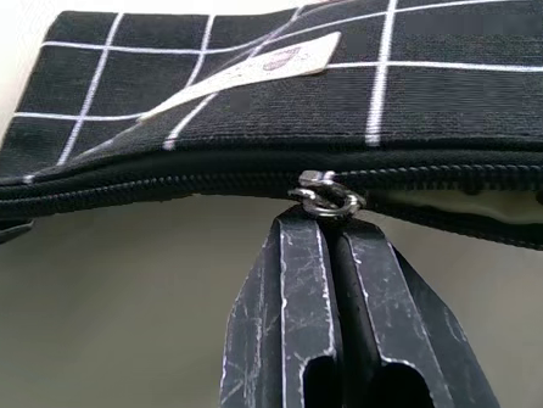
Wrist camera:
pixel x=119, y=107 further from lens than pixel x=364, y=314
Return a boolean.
True

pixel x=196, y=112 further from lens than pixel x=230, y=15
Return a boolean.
False

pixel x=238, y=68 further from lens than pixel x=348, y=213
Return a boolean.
True

